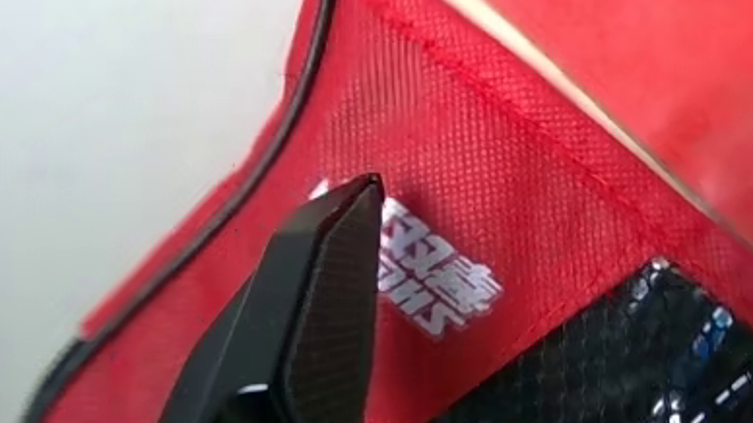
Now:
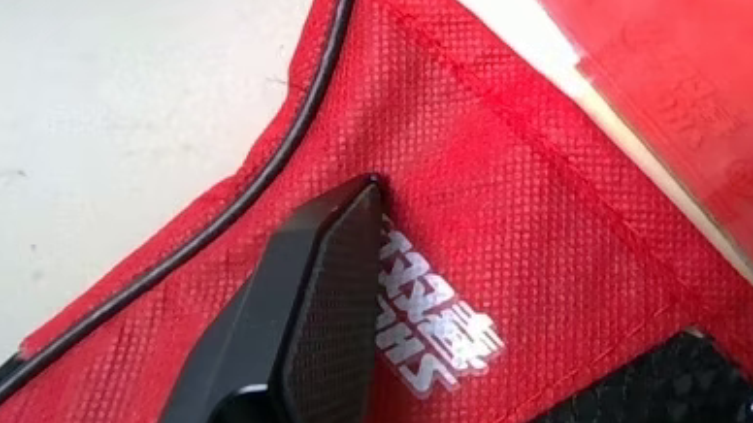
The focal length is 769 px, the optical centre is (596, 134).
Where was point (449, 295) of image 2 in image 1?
[449, 252]
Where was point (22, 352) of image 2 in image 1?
[81, 335]
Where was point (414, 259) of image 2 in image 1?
[413, 223]
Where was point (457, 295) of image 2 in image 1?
[456, 251]
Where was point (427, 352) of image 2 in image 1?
[437, 301]
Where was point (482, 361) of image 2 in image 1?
[484, 304]
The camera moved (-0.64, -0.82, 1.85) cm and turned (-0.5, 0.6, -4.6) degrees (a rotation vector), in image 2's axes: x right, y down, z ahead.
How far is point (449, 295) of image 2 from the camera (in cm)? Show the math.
Same point in image 1: (449, 252)
Lens distortion: small
Without the rotation = (449, 252) rotated by (0.5, -0.6, 4.6) degrees = (432, 233)
Shift in y = 233 − 295 = -62 px
Pixels from centre = 233 − 134 = 99 px
Depth = (focal length × move down − pixels from centre × move ahead) / shift = (769 × (-0.82) − 99 × 1.85) / (-62) = (-630.58 − 183.15) / (-62) = -813.73 / (-62) = 13.1 cm
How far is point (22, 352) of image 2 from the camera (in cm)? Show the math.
Same point in image 1: (81, 335)
Lens distortion: too large to triangulate
Depth ≈ 14.0 cm
